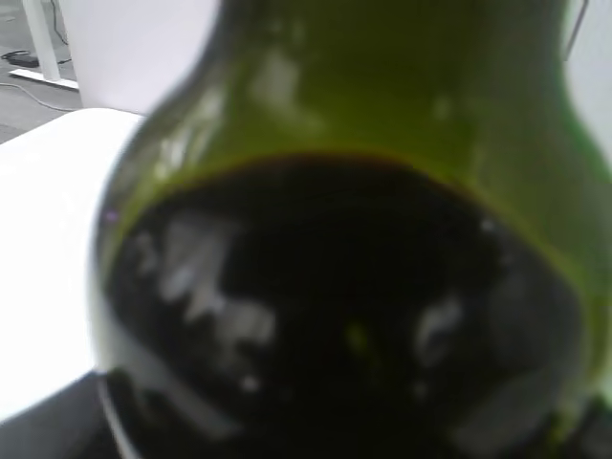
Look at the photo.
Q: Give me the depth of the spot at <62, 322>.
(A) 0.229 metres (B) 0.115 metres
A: A
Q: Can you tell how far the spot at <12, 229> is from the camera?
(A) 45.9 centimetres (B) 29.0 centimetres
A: B
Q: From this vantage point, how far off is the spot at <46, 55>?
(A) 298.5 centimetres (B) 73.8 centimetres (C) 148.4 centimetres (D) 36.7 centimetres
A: C
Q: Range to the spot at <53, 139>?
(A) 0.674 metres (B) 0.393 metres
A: B
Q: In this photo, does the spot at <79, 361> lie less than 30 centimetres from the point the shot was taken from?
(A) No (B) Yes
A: B
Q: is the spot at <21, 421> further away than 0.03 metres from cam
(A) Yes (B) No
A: A
